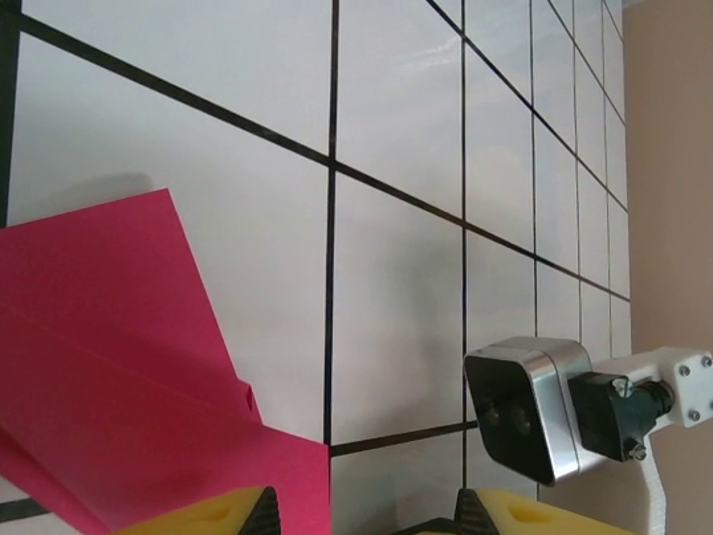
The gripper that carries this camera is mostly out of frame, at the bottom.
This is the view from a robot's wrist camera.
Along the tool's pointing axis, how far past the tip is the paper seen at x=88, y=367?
2.3 cm.
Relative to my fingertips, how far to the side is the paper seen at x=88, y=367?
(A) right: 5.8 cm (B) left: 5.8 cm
B
